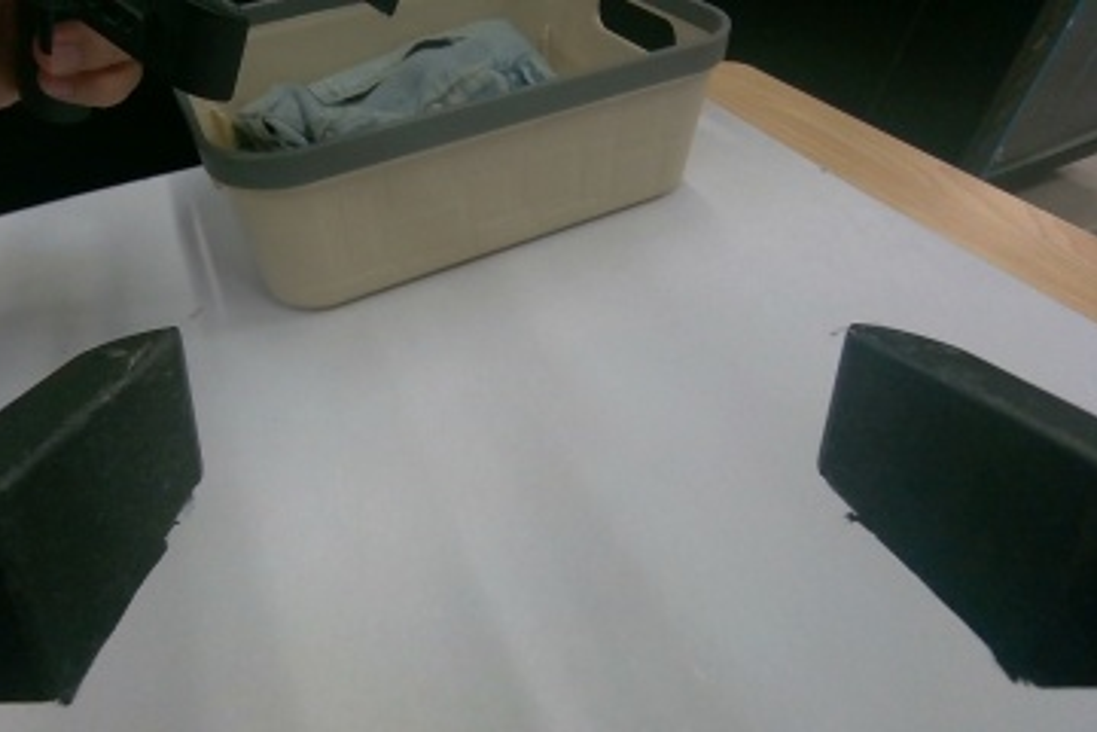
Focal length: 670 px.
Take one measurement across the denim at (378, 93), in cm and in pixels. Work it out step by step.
Real size: about 18.0 cm
Edge pixels: (238, 138), (528, 46)
Size in the image = sqrt((528 - 238)^2 + (138 - 46)^2) = 304 px
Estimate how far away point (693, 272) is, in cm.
33.5
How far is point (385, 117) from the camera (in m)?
0.350
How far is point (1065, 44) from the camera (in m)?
1.203
